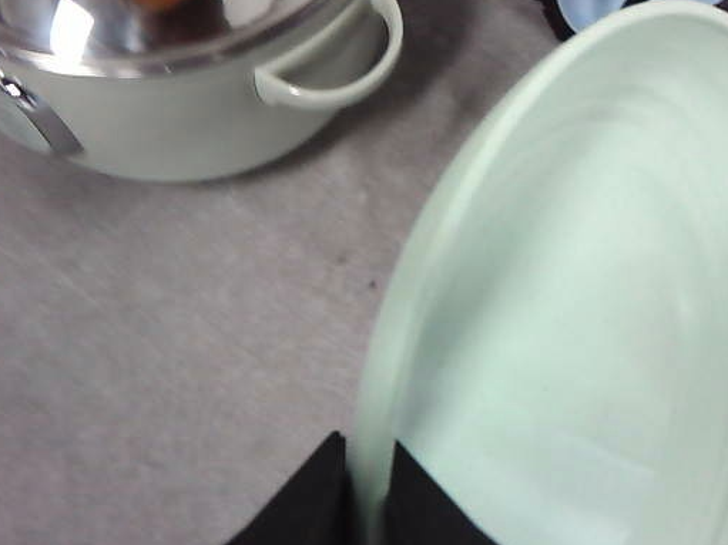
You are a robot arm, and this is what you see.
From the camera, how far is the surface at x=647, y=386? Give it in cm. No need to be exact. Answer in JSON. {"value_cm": 18}
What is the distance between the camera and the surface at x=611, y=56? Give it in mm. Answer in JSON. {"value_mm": 138}
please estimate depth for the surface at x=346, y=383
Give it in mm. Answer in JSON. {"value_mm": 363}
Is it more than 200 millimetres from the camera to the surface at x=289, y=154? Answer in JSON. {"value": true}
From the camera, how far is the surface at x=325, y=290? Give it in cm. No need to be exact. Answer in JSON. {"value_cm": 38}
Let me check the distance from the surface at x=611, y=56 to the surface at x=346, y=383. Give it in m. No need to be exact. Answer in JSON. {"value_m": 0.26}
